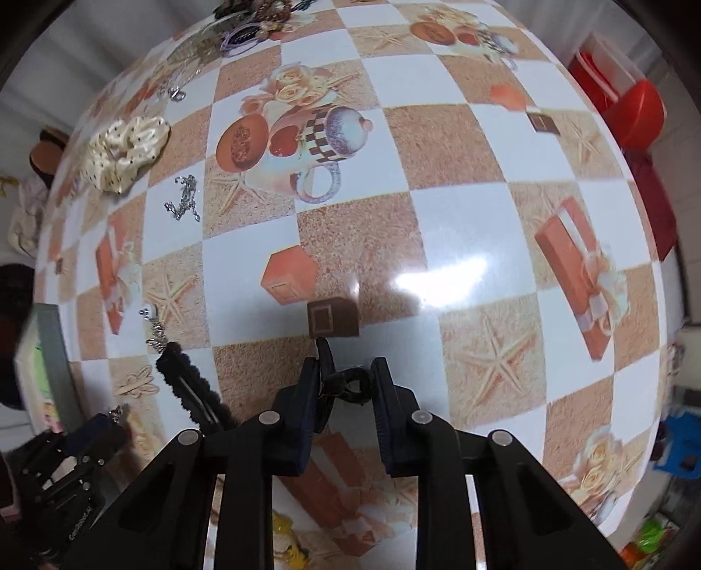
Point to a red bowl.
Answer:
(635,114)

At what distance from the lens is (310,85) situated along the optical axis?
0.503ft

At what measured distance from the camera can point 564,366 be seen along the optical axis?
116 millimetres

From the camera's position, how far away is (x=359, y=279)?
0.453ft

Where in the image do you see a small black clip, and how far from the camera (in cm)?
[342,381], 11.7 cm

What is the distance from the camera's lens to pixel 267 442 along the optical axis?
0.213 feet

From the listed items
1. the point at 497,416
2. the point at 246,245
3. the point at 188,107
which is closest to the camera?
the point at 497,416

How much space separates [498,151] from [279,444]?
0.617 feet

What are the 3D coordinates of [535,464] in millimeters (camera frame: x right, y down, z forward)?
(49, 42, 46)

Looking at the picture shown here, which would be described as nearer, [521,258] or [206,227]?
[521,258]

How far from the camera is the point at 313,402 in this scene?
8.8 centimetres

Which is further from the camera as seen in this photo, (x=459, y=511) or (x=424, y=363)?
(x=424, y=363)

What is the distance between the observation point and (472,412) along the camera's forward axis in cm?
12.4

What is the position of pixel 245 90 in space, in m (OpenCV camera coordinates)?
(-0.081, -0.172, 0.162)

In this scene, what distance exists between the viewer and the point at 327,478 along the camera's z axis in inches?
5.20

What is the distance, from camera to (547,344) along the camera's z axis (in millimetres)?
120

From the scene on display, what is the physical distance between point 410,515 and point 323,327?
0.13 m

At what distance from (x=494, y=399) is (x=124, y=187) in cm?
31.7

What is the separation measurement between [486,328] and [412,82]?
17.4cm
